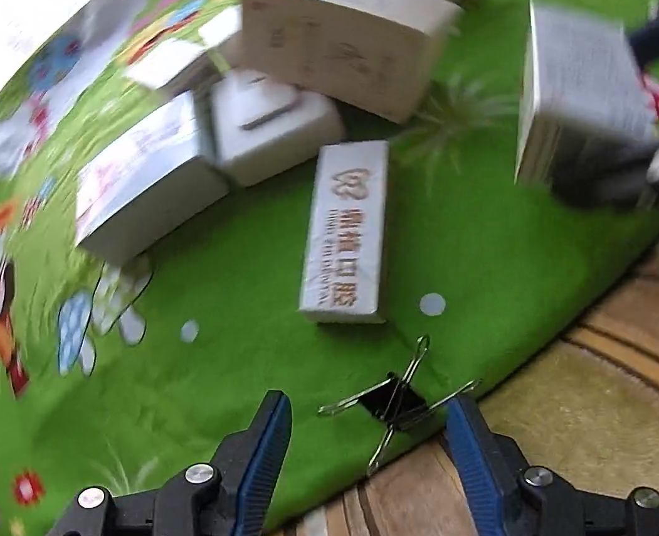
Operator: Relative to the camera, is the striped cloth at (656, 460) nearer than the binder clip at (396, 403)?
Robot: yep
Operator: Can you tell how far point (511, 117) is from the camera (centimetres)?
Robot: 16.9
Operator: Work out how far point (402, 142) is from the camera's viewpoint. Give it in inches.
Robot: 7.1
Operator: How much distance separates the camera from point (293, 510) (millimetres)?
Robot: 134
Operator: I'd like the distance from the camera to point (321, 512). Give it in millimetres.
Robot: 131
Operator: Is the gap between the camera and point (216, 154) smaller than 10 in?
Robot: yep
